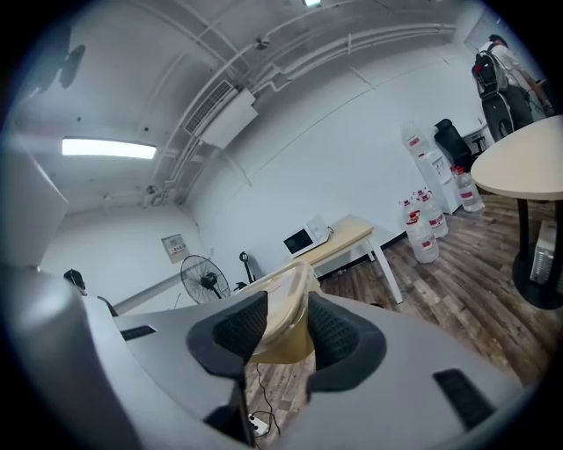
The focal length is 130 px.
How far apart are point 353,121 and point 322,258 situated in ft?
7.19

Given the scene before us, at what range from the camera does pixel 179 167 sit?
2.25 meters

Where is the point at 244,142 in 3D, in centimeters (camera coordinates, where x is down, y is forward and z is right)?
(-170.7, 233.7, -74.8)

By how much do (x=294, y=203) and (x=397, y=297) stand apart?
1.89 m

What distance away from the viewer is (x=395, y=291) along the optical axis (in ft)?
2.97

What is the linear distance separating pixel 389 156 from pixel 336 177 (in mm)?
909

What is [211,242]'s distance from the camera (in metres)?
3.12

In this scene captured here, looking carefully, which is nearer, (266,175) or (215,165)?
(266,175)

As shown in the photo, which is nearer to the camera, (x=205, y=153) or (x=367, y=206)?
(x=367, y=206)

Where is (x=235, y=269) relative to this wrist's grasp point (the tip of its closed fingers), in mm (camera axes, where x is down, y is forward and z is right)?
(900, 2884, -1110)

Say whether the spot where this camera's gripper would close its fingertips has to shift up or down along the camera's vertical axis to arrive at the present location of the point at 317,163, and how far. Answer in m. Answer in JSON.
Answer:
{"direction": "up", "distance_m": 1.109}

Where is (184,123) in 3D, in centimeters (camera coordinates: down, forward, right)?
(-185.2, 167.0, -172.6)

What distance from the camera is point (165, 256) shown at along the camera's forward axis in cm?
229.6

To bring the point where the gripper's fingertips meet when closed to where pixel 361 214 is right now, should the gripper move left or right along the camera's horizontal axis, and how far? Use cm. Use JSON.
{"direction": "right", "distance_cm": 122.8}

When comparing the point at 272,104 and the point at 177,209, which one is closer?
the point at 272,104

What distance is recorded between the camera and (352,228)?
114.7 cm

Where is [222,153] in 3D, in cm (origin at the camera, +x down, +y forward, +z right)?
(-161.1, 249.2, -129.0)

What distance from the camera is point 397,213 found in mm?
1690

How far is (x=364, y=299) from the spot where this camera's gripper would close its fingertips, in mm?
1669

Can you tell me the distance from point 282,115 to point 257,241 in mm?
2428

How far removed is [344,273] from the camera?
2077 millimetres

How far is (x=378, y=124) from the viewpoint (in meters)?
1.51

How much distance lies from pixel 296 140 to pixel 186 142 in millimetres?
2182

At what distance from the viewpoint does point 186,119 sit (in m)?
1.63

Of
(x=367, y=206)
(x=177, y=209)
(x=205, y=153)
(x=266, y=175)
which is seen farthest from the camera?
(x=177, y=209)

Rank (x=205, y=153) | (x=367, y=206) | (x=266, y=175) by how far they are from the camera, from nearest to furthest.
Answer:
(x=367, y=206) < (x=266, y=175) < (x=205, y=153)

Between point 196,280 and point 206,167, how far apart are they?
2.53 m
